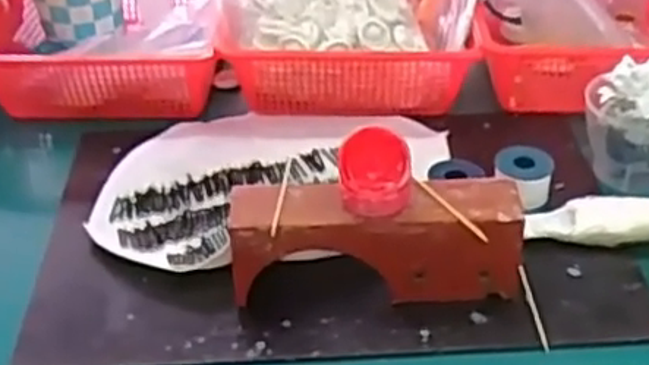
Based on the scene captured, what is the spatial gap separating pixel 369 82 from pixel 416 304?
170 millimetres

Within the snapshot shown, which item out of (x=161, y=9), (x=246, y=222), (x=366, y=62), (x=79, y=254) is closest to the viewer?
(x=246, y=222)

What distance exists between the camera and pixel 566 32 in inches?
23.93

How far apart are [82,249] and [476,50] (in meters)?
0.252

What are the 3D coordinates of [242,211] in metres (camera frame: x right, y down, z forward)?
(-0.037, 0.013, 0.405)

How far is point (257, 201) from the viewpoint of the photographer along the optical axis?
410 millimetres

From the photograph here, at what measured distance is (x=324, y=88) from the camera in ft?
1.792

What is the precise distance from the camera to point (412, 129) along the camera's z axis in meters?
0.539

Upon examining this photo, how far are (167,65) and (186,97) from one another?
29mm

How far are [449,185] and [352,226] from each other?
0.053 metres

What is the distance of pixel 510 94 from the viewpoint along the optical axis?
556 millimetres

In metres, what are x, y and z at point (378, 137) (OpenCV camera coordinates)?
(0.024, -0.020, 0.404)

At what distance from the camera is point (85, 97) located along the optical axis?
56.4 centimetres

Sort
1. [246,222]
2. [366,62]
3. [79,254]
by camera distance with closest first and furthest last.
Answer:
1. [246,222]
2. [79,254]
3. [366,62]

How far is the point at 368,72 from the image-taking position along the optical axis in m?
0.540

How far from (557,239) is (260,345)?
0.537 ft

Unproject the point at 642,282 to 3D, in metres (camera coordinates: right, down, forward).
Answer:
(0.154, 0.048, 0.435)

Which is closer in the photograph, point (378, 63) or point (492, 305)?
point (492, 305)

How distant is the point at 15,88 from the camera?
553 mm

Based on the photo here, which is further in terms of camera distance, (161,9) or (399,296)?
(161,9)

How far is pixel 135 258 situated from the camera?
451 mm

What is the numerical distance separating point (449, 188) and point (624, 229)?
10.1 centimetres

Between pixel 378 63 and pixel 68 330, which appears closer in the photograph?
pixel 68 330
